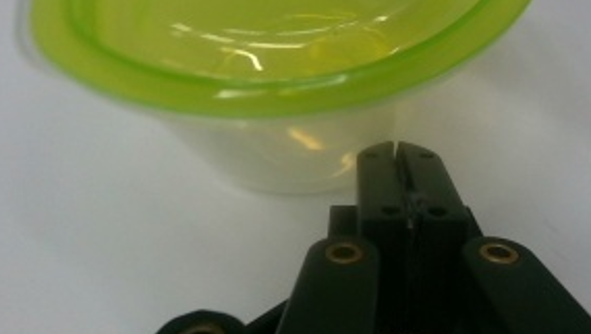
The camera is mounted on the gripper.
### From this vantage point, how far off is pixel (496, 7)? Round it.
~14 centimetres

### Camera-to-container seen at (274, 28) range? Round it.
~16 centimetres

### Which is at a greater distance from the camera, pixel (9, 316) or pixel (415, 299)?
Pixel (9, 316)

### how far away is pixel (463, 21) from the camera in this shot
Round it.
~14 centimetres

